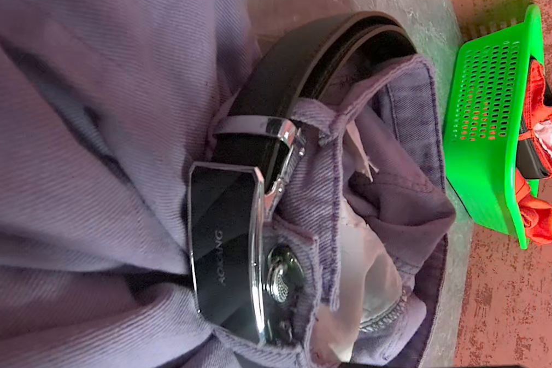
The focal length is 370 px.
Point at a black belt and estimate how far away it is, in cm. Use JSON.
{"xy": [247, 278], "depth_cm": 14.7}
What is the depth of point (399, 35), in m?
0.227
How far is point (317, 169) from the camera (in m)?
0.159
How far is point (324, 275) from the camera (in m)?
0.160
